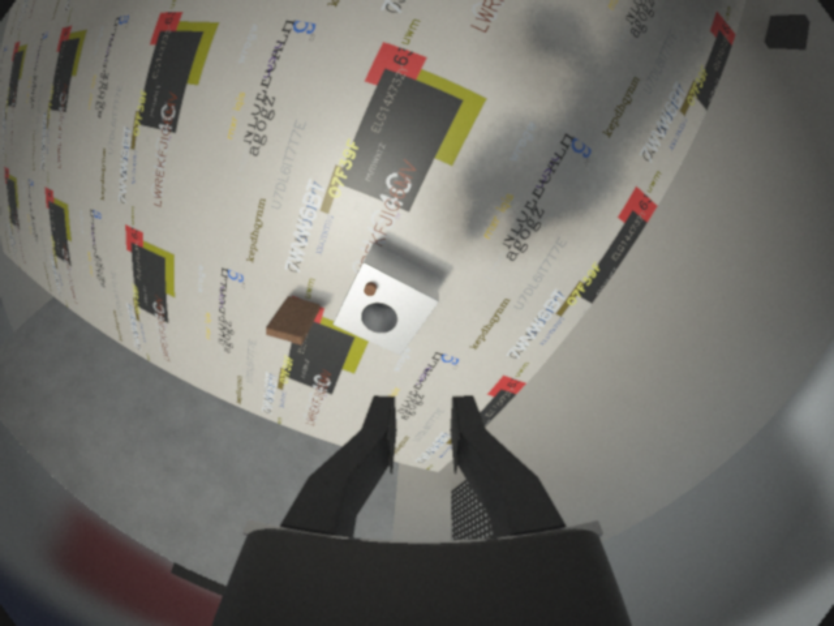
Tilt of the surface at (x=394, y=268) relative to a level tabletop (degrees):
90
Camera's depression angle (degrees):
57
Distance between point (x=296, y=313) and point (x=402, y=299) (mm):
105
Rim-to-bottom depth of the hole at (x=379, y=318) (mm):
39
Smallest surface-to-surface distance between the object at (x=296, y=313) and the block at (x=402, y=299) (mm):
27
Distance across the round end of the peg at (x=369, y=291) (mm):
10
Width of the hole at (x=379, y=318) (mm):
31
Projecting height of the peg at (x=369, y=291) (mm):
6
